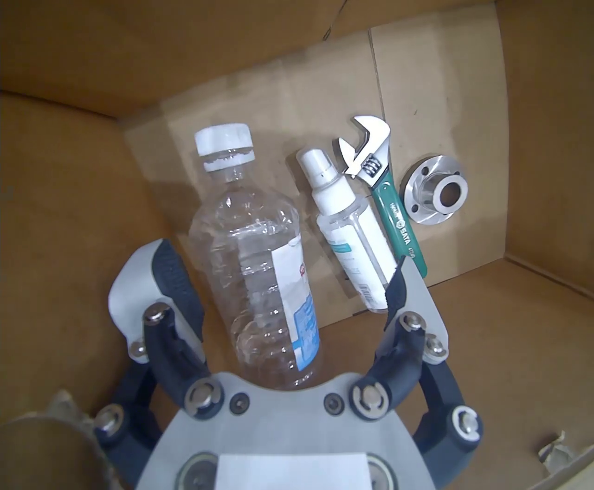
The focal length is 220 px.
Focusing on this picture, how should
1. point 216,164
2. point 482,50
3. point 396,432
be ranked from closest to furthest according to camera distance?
1. point 396,432
2. point 216,164
3. point 482,50

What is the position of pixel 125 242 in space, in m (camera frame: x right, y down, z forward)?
(-0.088, -0.003, 0.117)

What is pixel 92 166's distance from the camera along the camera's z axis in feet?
0.361

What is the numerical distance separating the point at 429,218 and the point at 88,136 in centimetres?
24.6

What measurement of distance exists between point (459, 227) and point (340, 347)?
0.158 metres

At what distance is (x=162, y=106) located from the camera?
14.3cm

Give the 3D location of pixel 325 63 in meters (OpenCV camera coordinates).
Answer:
(0.025, -0.124, 0.144)

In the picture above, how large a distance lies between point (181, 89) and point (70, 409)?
17.0 centimetres

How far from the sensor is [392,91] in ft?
0.506

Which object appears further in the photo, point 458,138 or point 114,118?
point 458,138

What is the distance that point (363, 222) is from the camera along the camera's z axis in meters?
0.159

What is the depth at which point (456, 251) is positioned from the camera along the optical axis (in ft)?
0.696

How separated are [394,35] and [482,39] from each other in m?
0.077

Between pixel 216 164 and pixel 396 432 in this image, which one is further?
pixel 216 164

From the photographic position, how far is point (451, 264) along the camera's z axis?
21.8cm

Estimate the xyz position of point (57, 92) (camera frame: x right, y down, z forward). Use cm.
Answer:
(-10.3, -7.0, 8.8)

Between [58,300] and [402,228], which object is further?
[402,228]

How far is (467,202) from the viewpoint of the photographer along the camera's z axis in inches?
7.66

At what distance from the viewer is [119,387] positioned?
0.074 metres

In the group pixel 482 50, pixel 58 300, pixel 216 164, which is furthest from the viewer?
pixel 482 50

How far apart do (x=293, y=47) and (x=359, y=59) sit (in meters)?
0.047

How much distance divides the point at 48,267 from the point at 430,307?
14.7 cm

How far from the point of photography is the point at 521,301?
0.560 ft
